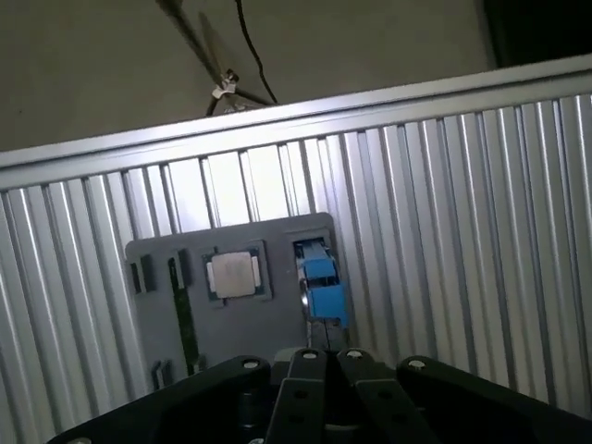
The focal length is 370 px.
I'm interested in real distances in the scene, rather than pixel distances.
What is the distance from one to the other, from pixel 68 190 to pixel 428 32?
1.154 metres

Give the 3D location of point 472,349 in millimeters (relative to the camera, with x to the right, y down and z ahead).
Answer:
(185, 129, 381)

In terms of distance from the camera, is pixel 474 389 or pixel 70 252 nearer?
pixel 474 389

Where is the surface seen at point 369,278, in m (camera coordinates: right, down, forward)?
(0.074, 0.053, 0.372)

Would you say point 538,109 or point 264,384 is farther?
point 538,109

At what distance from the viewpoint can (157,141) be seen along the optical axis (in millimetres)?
357

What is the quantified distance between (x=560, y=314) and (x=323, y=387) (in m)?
0.396

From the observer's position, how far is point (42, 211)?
35.9 cm

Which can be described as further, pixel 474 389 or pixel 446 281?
pixel 446 281

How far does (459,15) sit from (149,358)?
1.283 m

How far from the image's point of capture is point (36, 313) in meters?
0.368

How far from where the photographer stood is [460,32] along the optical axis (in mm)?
1135

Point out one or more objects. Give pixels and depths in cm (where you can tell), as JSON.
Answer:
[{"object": "pale brown floor", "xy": [93, 75], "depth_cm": 113.9}, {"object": "thin black cable", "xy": [256, 57]}]

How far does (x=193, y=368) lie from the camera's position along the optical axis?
13.74 inches

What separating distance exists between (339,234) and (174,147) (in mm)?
185

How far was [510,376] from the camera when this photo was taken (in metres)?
0.383

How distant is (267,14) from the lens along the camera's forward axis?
1.111 meters

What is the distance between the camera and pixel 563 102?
14.39 inches
